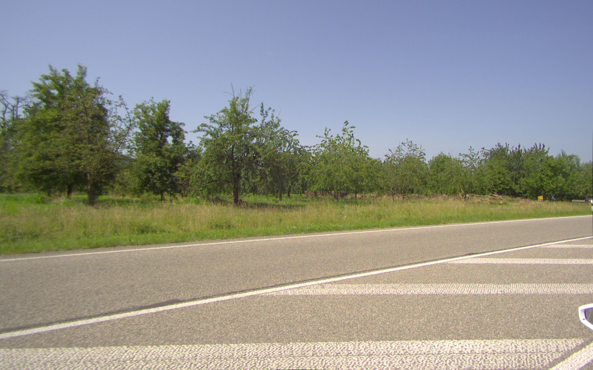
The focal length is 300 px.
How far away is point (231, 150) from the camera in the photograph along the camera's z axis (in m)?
17.3

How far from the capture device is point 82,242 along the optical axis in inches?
289

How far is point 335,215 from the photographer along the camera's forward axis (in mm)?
13404

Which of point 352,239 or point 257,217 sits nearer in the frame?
point 352,239

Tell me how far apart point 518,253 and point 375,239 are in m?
3.38

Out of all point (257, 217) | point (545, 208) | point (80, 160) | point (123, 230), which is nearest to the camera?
point (123, 230)

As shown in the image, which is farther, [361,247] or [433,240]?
[433,240]

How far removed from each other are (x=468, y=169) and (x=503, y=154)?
2019 cm

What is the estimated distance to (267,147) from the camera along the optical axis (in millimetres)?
17019

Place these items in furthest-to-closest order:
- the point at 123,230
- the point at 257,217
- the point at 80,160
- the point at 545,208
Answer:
the point at 545,208 > the point at 80,160 > the point at 257,217 > the point at 123,230

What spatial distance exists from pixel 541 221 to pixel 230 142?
54.1 ft

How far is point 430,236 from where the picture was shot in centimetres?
951

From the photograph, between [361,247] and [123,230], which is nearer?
[361,247]

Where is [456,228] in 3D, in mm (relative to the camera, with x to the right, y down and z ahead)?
(6023, 1494, 11580)

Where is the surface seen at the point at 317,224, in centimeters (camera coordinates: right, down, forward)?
(69, 129, 1099)

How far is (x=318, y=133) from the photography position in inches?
985

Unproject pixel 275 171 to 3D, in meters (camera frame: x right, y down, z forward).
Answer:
(-1.46, -0.95, 19.29)

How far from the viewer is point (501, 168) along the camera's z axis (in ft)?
140

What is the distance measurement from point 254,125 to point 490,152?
163ft

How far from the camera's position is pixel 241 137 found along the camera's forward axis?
17.4m

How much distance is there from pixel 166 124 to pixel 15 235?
65.3 feet

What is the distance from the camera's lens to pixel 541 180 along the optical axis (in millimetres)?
39978

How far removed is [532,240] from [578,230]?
14.8ft
